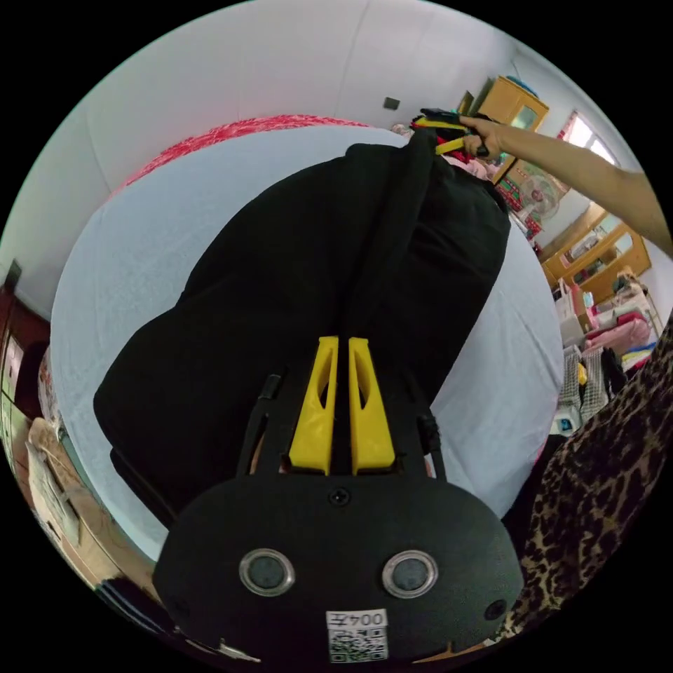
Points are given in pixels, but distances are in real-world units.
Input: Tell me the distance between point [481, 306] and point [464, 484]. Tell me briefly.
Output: approx 23 cm
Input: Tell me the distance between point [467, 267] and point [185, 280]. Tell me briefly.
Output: approx 39 cm
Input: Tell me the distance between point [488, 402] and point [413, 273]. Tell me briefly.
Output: approx 20 cm
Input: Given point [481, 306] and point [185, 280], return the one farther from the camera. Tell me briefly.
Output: Point [481, 306] is more distant.
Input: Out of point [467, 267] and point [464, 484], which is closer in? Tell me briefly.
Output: It looks like point [464, 484] is nearer.
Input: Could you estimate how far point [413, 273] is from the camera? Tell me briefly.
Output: Approximately 23 cm.
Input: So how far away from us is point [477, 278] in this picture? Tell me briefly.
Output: It's about 25 cm away.
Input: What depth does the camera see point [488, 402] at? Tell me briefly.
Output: 21 cm, roughly.
